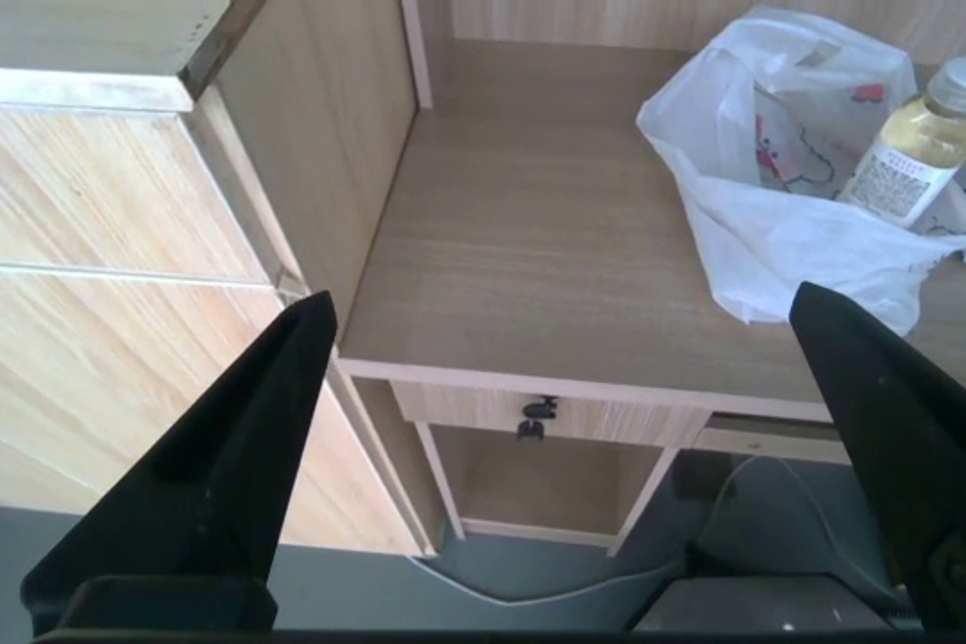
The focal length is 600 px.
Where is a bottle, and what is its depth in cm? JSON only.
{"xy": [918, 152], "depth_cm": 42.3}
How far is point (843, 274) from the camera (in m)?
0.432
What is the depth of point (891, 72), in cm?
54.6
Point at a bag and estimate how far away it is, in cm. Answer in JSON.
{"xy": [759, 124], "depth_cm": 60.6}
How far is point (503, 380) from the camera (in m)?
0.470
